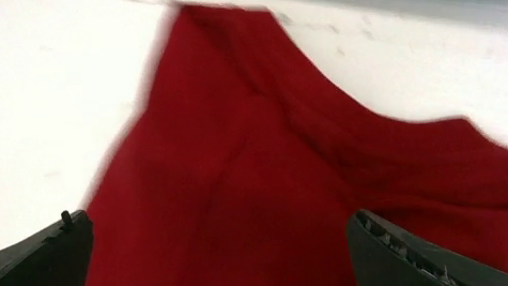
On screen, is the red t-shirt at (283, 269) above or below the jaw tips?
below

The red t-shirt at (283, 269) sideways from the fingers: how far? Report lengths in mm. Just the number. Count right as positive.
34

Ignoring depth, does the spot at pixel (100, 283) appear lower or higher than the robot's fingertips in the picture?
lower

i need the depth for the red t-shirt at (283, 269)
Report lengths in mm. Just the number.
224

